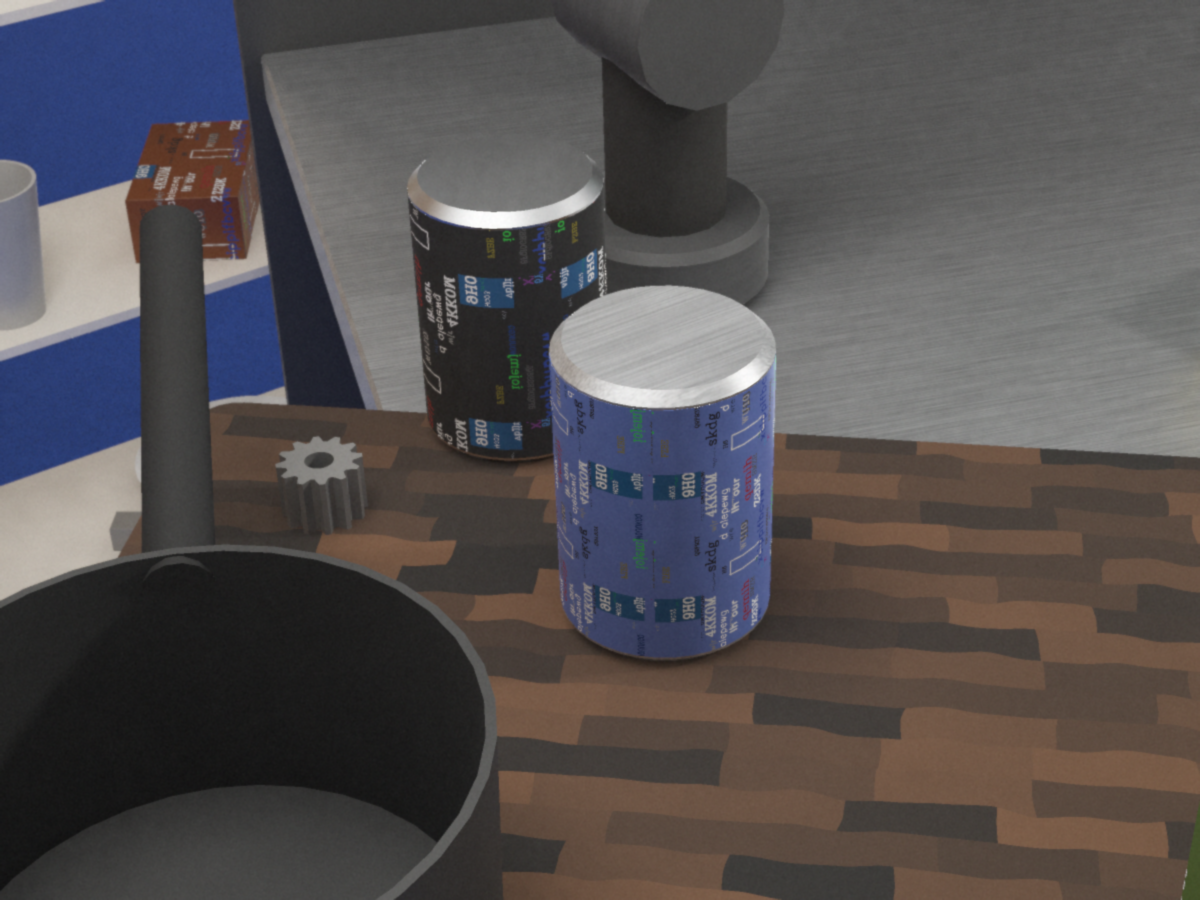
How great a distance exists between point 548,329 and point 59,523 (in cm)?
116.9

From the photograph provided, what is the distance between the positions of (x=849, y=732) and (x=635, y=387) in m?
0.135

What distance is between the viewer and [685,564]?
0.667 metres

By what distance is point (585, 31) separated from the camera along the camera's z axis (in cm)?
84.3

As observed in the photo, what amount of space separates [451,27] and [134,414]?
0.931m

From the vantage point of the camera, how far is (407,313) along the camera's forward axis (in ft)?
2.944

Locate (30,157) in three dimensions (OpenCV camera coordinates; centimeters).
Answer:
(-69.5, -35.7, 247.8)

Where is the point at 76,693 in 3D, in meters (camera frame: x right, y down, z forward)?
(-0.156, 0.073, 0.605)

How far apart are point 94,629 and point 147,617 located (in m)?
0.016

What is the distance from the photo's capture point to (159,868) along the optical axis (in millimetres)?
615

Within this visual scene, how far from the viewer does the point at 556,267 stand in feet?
2.459

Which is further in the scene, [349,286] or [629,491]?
[349,286]

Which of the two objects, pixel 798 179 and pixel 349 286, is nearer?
pixel 349 286

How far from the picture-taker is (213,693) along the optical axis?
2.044 ft

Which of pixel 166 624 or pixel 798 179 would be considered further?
pixel 798 179

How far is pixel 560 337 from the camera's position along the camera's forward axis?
66.2 cm

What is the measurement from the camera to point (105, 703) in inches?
24.14
